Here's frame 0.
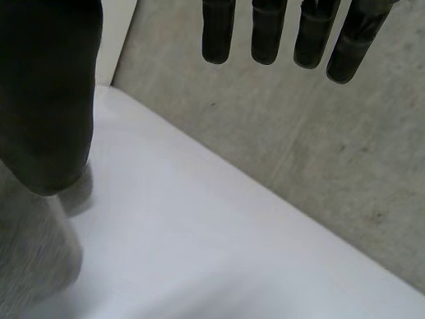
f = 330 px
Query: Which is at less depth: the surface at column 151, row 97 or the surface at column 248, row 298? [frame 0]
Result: surface at column 248, row 298
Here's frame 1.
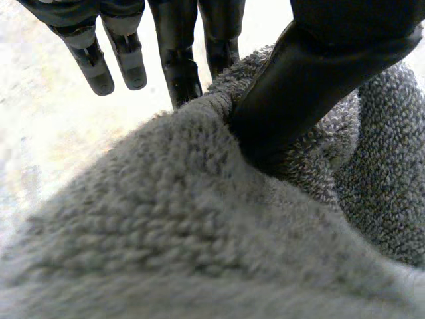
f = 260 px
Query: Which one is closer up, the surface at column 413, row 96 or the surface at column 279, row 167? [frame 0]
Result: surface at column 413, row 96
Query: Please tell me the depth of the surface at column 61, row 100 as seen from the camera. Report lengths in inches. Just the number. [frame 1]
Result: 23.8
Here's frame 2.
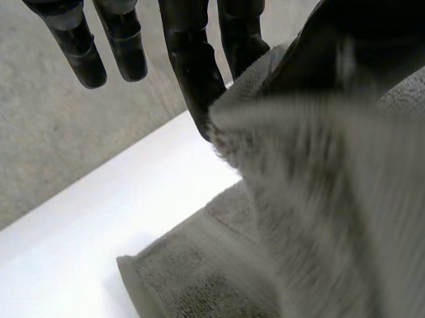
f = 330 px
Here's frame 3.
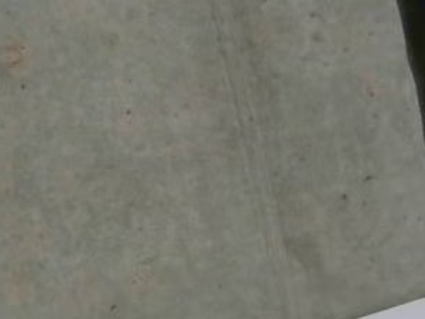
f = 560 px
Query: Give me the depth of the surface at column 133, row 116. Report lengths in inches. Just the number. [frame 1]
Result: 24.8
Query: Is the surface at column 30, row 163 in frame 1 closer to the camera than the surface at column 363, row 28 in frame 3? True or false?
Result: True
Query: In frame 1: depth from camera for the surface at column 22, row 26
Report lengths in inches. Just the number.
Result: 23.5
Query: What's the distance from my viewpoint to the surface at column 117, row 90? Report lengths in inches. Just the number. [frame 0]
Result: 36.5
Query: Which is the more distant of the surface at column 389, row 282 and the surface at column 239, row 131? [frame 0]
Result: surface at column 239, row 131
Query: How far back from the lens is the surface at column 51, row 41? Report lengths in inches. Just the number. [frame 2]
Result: 22.1
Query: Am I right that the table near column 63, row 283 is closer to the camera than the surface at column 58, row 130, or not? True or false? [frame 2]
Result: True
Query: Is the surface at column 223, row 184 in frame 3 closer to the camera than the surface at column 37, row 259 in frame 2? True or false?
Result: False
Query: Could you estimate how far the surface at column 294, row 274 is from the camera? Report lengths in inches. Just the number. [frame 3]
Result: 27.4
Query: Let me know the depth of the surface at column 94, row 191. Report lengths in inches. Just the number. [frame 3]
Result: 25.2
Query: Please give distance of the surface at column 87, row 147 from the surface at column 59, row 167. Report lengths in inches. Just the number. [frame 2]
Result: 2.4
